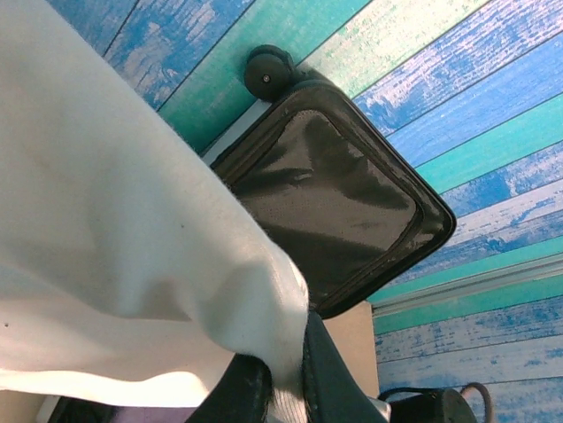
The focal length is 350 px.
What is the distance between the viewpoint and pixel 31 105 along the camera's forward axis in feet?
0.378

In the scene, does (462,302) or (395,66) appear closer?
(395,66)

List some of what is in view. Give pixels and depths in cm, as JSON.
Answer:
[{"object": "lid", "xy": [343, 202], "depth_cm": 53.5}]

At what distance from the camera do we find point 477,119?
1.721 ft

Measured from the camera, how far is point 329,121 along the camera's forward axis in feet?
1.464

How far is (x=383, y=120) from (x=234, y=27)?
0.257 meters

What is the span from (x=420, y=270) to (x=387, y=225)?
0.392 meters

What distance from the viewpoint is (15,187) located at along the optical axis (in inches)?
4.70

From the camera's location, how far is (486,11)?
0.408 metres

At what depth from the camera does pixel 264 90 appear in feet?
1.459

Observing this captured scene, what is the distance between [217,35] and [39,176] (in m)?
0.372

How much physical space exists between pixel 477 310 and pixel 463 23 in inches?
28.39

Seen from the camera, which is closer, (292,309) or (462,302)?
(292,309)

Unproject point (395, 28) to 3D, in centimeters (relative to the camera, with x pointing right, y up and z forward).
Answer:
(14.1, 22.7, 42.5)

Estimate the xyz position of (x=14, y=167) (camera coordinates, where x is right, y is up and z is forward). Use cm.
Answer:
(-9.2, 1.5, 11.8)

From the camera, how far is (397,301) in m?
1.024

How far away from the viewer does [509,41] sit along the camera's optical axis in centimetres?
43.2

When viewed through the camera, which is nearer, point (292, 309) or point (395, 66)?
point (292, 309)
